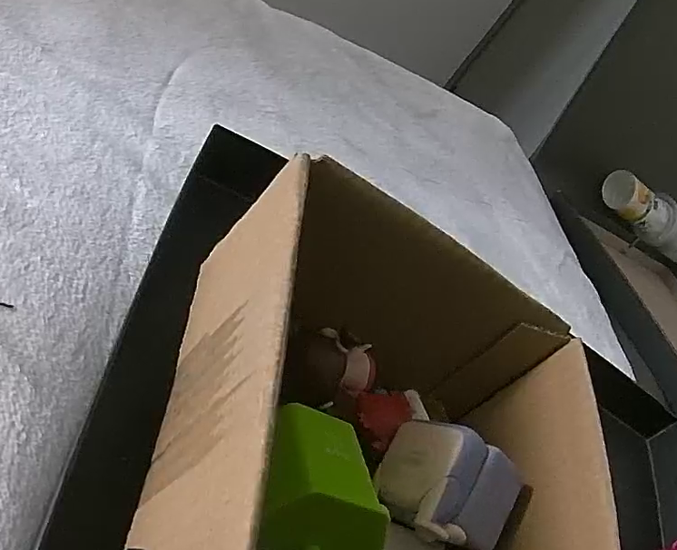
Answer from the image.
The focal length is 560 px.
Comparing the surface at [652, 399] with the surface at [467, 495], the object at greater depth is the surface at [652, 399].
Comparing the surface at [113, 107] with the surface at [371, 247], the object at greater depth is the surface at [113, 107].
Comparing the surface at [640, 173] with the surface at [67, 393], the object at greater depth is the surface at [640, 173].
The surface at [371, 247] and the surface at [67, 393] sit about twelve centimetres from each other.
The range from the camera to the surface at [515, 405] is twenty-four centimetres.
